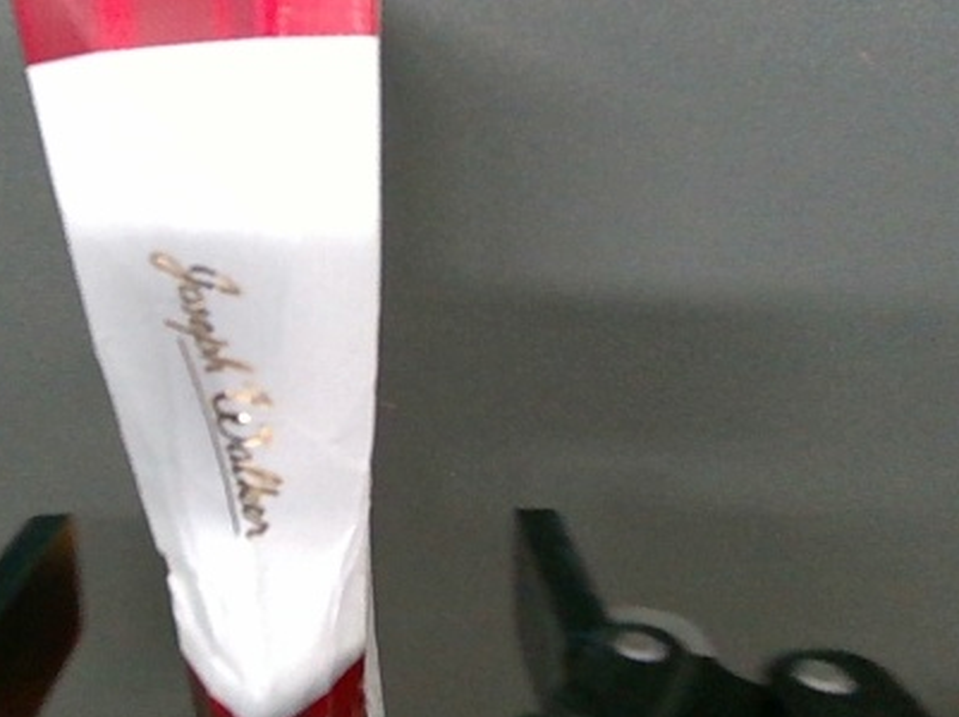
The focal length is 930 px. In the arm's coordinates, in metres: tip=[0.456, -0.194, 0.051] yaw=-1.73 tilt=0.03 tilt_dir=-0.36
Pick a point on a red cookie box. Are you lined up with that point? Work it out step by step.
Red cookie box: at (211, 299)
Spot straight below the gripper: (287, 536)
Gap right in the picture: about -0.002 m
Gap up in the picture: about 0.055 m
Picture right, in the arm's axes = (cos(yaw), sin(yaw)) = (cos(-1.73), sin(-1.73)) = (-0.159, -0.987)
Picture up, in the arm's axes = (-sin(yaw), cos(yaw)) = (0.987, -0.159)
Move = gap right * picture right + gap up * picture up = -0.002 * (-0.159, -0.987) + 0.055 * (0.987, -0.159) = (0.055, -0.007) m
Goal = tip + move = (0.456, -0.194) + (0.055, -0.007) = (0.511, -0.201) m
Length of the move = sqrt(0.055^2 + (-0.007)^2) = 0.055 m
Lined up (within 0.02 m)? 0.055 >= 0.02, so no
